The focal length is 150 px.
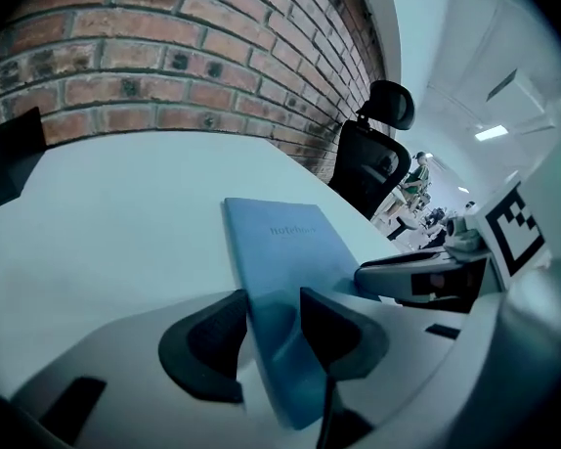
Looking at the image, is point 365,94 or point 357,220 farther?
point 365,94

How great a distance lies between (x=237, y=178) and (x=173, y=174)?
0.305 feet

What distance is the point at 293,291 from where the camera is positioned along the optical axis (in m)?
0.116

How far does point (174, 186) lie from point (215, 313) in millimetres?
156

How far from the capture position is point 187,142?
23.3cm

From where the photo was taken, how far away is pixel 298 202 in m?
0.242

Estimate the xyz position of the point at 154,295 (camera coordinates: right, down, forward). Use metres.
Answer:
(-0.085, 0.050, 0.077)

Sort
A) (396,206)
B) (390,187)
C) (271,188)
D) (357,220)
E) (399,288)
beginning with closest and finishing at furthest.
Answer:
(399,288) → (271,188) → (357,220) → (390,187) → (396,206)

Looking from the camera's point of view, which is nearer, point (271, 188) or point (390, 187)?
point (271, 188)

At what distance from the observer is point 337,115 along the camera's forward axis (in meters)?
0.658

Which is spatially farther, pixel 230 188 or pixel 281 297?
pixel 230 188

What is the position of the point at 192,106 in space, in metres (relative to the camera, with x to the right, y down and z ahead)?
(-0.192, -0.258, 0.236)

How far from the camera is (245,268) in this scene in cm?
11.8

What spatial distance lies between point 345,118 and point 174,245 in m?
1.020

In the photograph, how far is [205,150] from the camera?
0.239 metres

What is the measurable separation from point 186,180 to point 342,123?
94.1 cm

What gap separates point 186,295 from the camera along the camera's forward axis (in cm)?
8.8

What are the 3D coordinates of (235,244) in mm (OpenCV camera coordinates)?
(-42, 18, 133)

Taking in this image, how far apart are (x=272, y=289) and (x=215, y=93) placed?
402 millimetres

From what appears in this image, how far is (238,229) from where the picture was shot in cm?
14.3

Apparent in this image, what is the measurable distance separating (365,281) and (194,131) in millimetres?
430

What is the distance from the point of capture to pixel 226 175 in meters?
0.209

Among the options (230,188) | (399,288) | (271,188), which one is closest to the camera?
(399,288)
